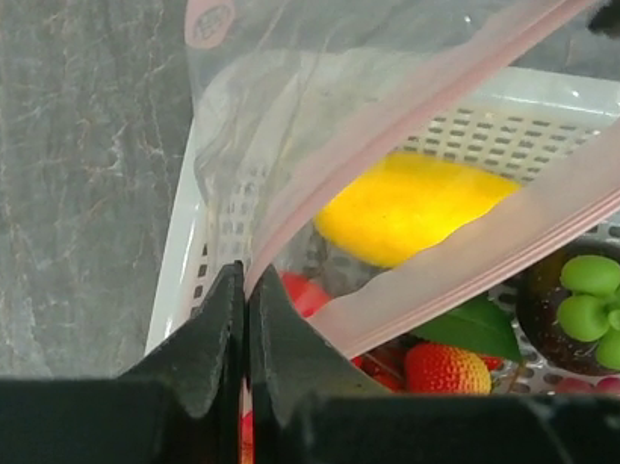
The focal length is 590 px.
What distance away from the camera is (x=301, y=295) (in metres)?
0.27

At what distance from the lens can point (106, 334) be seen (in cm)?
38.8

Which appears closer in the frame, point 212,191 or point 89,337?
point 212,191

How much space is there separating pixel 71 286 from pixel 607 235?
12.89 inches

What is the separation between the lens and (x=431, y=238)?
0.934ft

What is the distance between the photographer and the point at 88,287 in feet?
1.28

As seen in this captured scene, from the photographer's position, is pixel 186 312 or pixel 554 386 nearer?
pixel 186 312

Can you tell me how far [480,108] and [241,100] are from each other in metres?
0.10

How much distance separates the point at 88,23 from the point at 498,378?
0.34 metres

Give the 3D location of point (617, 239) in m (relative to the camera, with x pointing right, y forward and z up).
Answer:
(0.163, 0.330, -0.004)

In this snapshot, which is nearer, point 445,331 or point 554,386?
point 445,331

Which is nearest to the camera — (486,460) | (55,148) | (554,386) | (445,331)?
(486,460)

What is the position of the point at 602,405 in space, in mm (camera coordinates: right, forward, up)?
(16, 35, -10)

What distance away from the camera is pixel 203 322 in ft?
0.33

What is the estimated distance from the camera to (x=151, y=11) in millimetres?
373

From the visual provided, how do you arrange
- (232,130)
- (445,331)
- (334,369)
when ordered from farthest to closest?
(445,331), (232,130), (334,369)

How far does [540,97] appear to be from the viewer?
0.784 ft

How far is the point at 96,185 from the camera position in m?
0.39

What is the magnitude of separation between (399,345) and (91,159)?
23.2 centimetres

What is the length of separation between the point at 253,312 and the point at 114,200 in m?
0.30

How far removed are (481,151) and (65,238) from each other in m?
0.27

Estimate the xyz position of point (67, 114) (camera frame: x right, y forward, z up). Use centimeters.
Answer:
(-16.5, 38.6, 8.0)

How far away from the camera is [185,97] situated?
14.65 inches
